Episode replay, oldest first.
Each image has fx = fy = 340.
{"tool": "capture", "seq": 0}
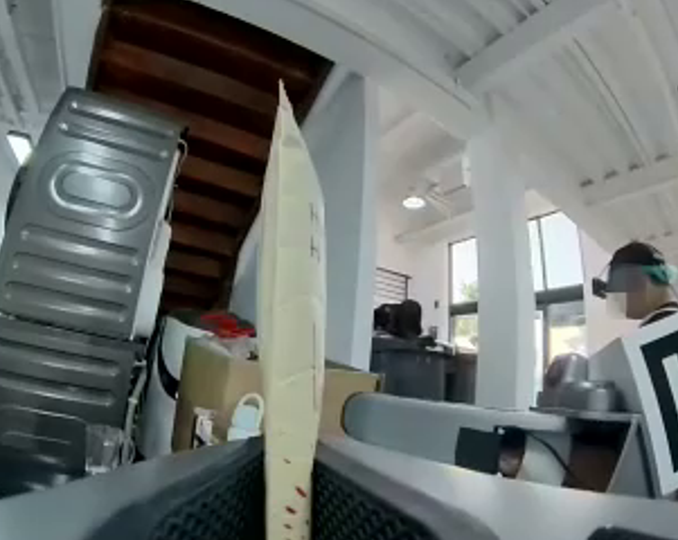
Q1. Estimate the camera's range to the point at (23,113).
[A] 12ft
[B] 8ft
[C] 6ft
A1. [C] 6ft

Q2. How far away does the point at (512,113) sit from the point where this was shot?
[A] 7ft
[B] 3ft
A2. [A] 7ft

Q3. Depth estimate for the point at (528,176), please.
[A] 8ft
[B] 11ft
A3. [A] 8ft

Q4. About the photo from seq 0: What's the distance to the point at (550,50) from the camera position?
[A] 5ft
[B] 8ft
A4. [A] 5ft

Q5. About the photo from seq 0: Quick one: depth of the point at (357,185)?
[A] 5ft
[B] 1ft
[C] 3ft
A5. [A] 5ft

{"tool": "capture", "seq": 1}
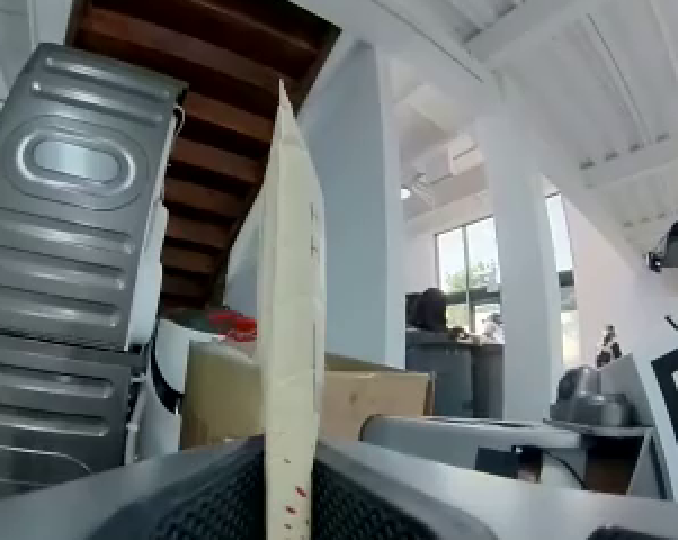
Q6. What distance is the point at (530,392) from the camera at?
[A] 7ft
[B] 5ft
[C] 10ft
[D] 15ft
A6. [B] 5ft

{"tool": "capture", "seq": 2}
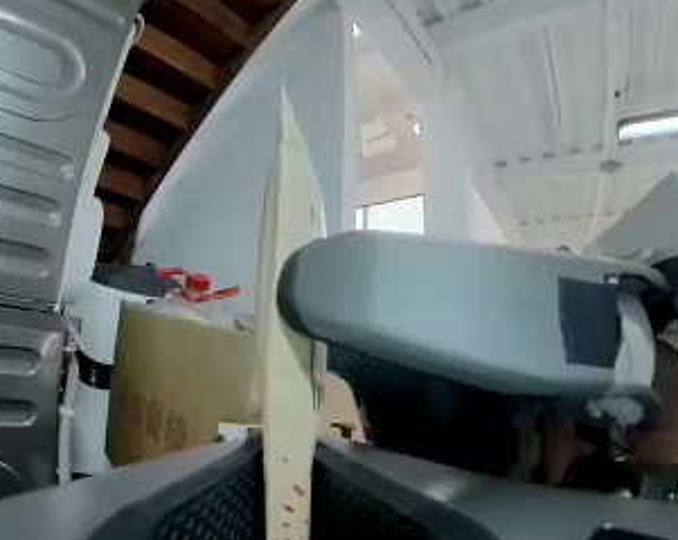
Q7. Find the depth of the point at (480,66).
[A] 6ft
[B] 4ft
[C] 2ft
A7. [A] 6ft

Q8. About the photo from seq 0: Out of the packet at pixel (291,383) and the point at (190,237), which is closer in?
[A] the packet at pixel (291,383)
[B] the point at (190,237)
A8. [A] the packet at pixel (291,383)

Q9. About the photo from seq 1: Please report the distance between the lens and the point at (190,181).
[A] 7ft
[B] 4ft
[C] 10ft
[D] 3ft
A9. [A] 7ft

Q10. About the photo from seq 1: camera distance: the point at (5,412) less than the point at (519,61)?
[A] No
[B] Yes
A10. [B] Yes

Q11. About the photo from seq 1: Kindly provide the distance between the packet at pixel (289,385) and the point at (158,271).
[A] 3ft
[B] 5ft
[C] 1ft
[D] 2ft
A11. [A] 3ft

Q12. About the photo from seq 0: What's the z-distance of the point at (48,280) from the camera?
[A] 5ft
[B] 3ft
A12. [B] 3ft

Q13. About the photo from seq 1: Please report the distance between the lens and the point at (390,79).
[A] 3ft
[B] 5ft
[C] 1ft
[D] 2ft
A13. [B] 5ft

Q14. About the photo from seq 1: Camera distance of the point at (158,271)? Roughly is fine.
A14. 3ft

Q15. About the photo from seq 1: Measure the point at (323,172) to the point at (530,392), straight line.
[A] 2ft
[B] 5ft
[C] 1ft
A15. [B] 5ft

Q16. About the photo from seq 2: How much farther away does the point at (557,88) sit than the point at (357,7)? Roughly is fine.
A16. 2ft

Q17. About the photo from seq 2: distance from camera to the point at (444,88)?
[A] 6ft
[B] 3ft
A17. [A] 6ft

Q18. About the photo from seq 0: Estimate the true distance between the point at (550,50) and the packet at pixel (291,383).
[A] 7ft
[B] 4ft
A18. [A] 7ft

